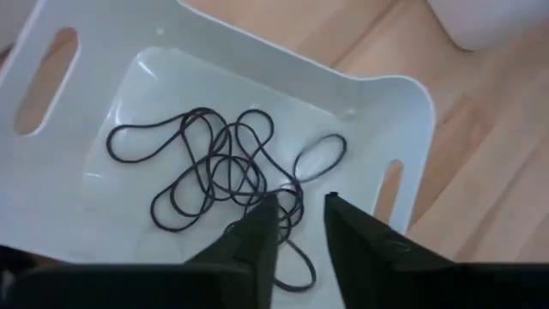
### Compute the depth of the white basket at 75,196 in camera coordinates. Use a full sentence.
The camera sees the white basket at 75,196 at a depth of 17.7 cm.

### To grab the white basket at 75,196, do I steer left or right? Use a full sentence.
To grasp the white basket at 75,196, the jaws have to slide left.

